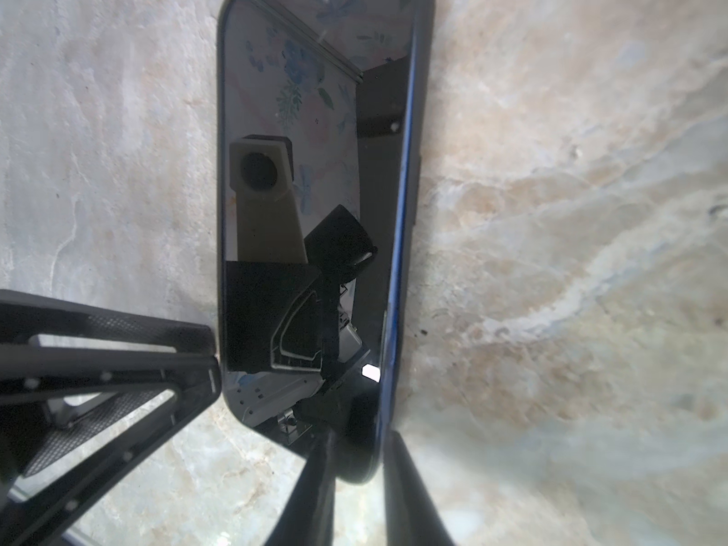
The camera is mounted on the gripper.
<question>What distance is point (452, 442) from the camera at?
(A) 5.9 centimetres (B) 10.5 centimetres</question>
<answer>B</answer>
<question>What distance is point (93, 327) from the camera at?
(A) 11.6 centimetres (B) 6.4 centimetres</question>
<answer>A</answer>
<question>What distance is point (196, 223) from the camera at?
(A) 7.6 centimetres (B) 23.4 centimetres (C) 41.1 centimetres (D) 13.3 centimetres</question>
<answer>D</answer>
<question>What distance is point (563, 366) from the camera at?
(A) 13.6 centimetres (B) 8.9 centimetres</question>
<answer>B</answer>
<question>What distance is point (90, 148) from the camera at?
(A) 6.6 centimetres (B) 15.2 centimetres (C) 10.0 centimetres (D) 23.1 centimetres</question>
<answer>B</answer>
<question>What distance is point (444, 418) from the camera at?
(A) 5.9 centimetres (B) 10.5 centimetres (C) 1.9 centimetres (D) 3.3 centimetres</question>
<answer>B</answer>
